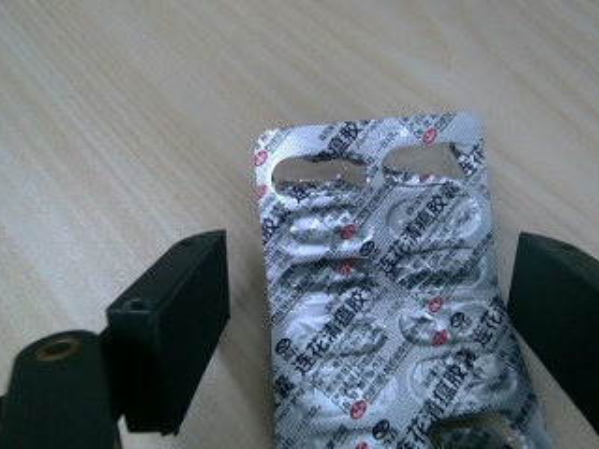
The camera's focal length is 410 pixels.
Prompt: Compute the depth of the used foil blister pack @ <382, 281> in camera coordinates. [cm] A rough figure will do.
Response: Estimated at 10 cm.

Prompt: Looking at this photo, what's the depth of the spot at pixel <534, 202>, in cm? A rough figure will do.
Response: 11 cm or so.

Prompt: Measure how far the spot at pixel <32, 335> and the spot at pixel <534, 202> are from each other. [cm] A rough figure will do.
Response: It comes to 14 cm.

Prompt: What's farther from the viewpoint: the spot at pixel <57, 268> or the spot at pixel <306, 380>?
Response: The spot at pixel <57, 268>.

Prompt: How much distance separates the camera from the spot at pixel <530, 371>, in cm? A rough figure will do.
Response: 9 cm.

